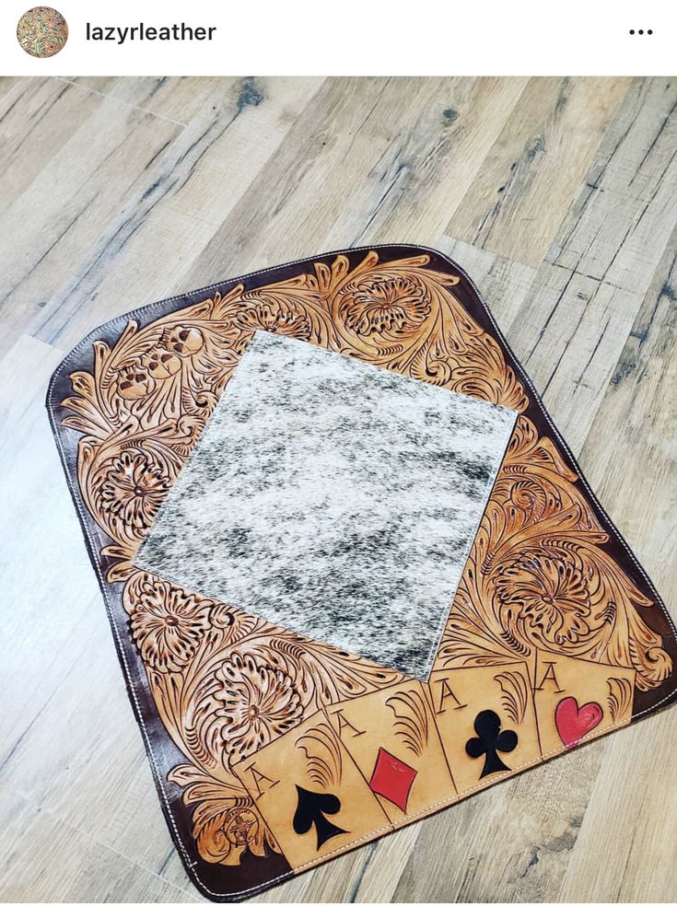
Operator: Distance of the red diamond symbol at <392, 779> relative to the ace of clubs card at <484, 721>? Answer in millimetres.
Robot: The vector from the ace of clubs card at <484, 721> to the red diamond symbol at <392, 779> has a length of 120 millimetres.
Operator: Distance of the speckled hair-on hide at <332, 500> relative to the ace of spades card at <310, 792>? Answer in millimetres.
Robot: The vector from the ace of spades card at <310, 792> to the speckled hair-on hide at <332, 500> has a length of 351 millimetres.
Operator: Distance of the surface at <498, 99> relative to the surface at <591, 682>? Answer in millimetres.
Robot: The vector from the surface at <591, 682> to the surface at <498, 99> has a length of 924 millimetres.
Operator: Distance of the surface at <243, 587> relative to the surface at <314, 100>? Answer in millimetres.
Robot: The vector from the surface at <314, 100> to the surface at <243, 587> has a length of 805 millimetres.
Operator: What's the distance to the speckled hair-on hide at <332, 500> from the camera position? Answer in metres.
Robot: The distance between the lens and the speckled hair-on hide at <332, 500> is 1.580 metres.
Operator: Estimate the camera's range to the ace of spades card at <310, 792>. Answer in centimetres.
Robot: The ace of spades card at <310, 792> lies at roughly 140.9 centimetres from the camera.
